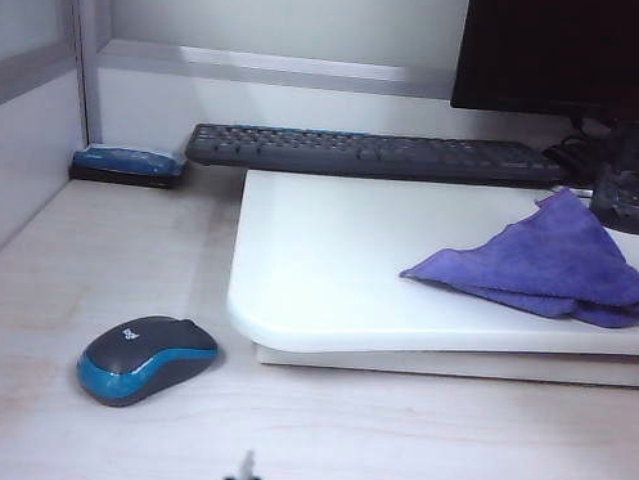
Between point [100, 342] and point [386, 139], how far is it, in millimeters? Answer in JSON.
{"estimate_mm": 504}

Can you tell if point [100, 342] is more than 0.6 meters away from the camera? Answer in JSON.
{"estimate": false}

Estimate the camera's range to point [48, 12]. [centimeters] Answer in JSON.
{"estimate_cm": 62.4}

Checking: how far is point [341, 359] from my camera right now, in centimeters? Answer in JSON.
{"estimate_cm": 41.4}

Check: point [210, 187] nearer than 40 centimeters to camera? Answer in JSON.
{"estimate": false}

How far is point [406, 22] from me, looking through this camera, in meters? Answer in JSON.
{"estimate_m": 0.796}

